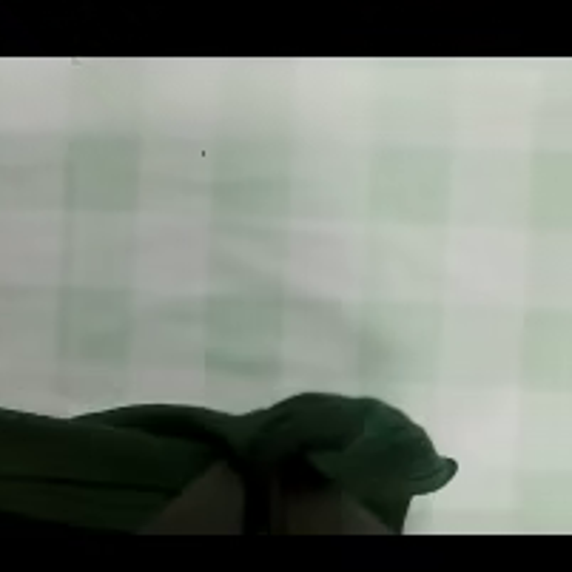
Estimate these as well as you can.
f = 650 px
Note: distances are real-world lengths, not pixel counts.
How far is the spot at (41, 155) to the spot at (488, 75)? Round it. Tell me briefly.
They're about 23 centimeters apart.
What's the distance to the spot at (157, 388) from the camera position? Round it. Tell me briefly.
33 centimeters or so.
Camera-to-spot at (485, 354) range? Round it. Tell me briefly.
Around 33 centimeters.
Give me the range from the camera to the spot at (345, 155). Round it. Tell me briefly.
Approximately 34 centimeters.
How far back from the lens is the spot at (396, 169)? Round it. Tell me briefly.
34 centimeters, roughly.
